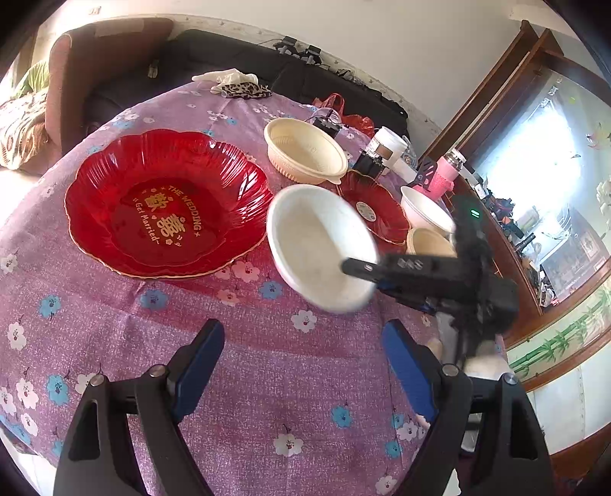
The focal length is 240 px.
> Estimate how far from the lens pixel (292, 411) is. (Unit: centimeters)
That's 15.5 cm.
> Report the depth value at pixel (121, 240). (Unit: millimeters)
That's 162 mm.
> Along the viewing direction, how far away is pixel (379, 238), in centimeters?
That's 35.9 cm.
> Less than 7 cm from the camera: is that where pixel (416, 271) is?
No
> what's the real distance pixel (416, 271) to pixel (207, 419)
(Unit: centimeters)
Straight line: 18.7 cm.
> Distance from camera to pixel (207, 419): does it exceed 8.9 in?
No
